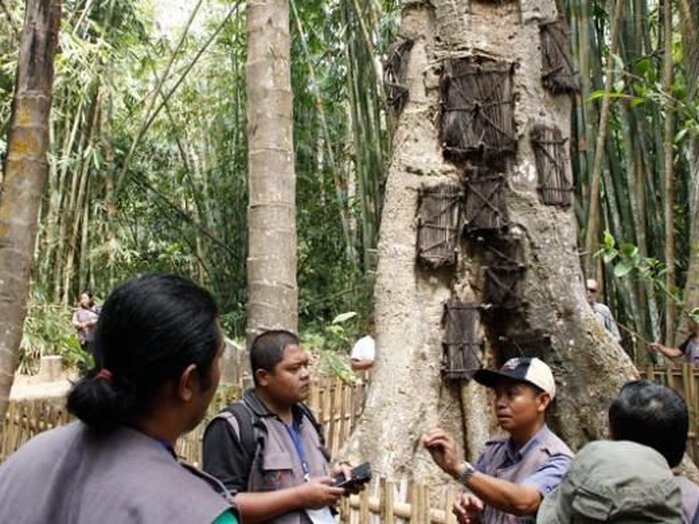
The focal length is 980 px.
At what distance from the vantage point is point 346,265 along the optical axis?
12.6 meters

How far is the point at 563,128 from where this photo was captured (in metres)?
5.01

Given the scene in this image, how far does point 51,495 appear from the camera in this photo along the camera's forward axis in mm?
1234

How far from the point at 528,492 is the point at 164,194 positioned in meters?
13.4

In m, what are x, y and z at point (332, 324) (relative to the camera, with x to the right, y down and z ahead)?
(-0.18, 0.69, 10.86)

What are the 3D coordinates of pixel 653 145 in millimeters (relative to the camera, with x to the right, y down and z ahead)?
(2261, -864, 7166)

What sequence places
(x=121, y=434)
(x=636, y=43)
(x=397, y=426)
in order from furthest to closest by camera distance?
(x=636, y=43) > (x=397, y=426) > (x=121, y=434)

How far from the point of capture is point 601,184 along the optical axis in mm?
7111

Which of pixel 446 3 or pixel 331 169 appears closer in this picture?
pixel 446 3

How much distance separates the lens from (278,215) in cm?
394

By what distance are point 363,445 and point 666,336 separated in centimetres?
304

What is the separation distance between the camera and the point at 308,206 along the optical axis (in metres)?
13.0

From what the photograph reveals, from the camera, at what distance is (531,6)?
5.02 metres

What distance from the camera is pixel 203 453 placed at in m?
2.41

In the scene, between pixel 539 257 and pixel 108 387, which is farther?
pixel 539 257

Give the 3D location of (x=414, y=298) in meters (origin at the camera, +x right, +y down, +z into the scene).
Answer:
(0.32, 0.18, 4.78)

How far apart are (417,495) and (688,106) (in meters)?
1.58

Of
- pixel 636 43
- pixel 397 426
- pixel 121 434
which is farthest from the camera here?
pixel 636 43

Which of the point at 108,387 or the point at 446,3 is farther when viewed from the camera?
the point at 446,3

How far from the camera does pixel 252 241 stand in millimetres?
3930

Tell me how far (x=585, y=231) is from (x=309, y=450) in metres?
4.40

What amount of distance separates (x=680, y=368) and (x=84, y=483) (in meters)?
5.05

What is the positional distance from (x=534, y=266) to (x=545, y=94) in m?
0.93
